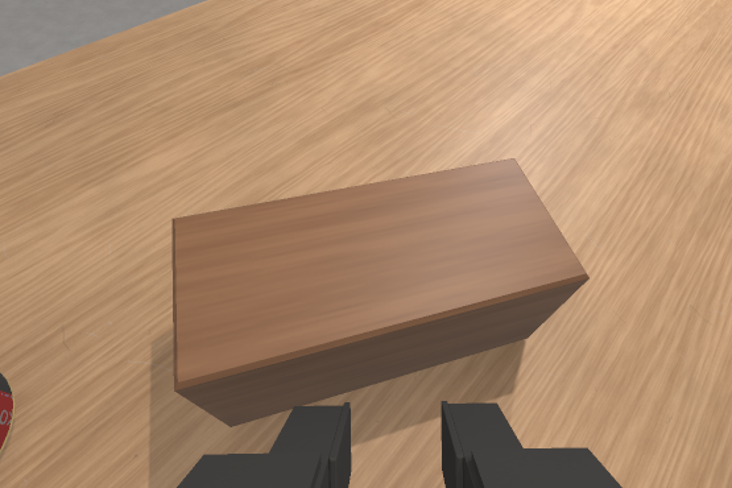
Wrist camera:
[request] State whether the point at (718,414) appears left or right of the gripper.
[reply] Horizontally, the point at (718,414) is offset from the gripper to the right.
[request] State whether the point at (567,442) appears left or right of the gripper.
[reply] Horizontally, the point at (567,442) is offset from the gripper to the right.
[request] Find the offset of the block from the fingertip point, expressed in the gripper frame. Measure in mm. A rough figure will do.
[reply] Seen from the gripper's frame, the fingertips reach the block by moving 10 millimeters to the left, 37 millimeters up and 10 millimeters forward.
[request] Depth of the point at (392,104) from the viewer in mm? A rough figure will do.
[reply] The point at (392,104) is at a depth of 248 millimeters.
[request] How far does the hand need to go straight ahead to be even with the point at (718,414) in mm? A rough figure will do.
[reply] Along where the gripper points, the separation between its tips and the point at (718,414) is 53 millimeters.
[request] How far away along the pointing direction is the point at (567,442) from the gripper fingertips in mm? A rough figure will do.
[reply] The axial distance from the jaws to the point at (567,442) is 43 millimeters.
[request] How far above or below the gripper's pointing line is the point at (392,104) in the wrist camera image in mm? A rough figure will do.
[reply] In the gripper's frame, the point at (392,104) sits relative to its pointing line, up or down, at 128 millimeters up.
